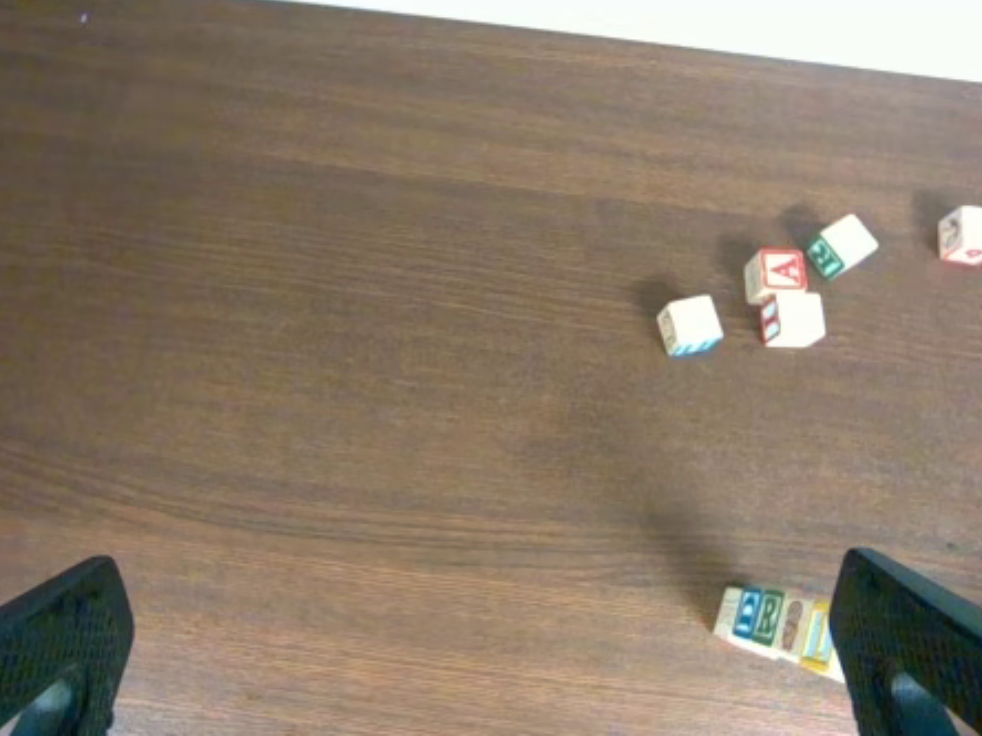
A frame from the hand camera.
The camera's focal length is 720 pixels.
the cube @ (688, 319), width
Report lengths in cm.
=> Probably around 3.8 cm.
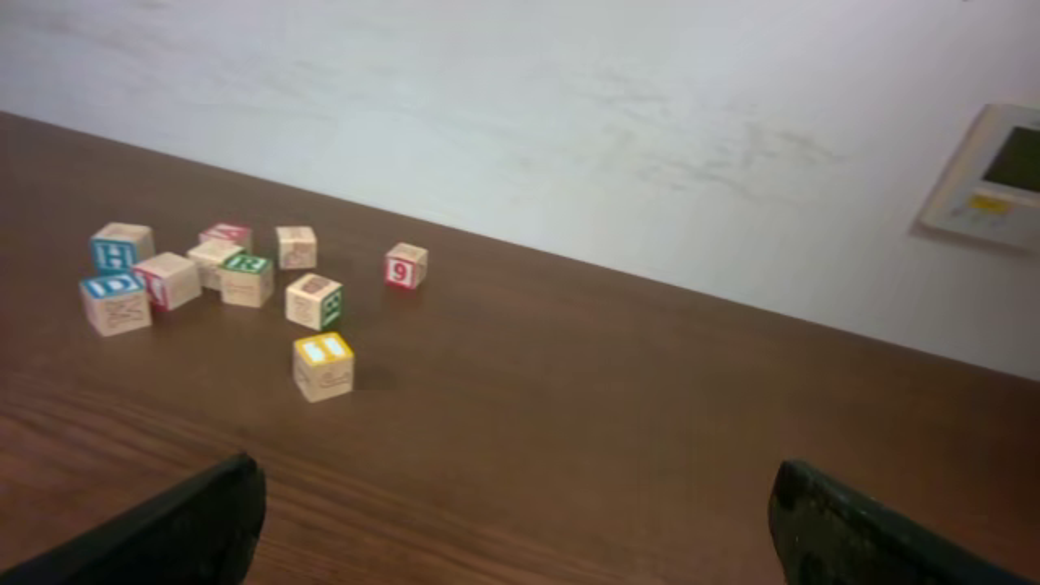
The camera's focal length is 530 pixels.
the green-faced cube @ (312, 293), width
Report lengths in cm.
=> Probably around 4.4 cm.
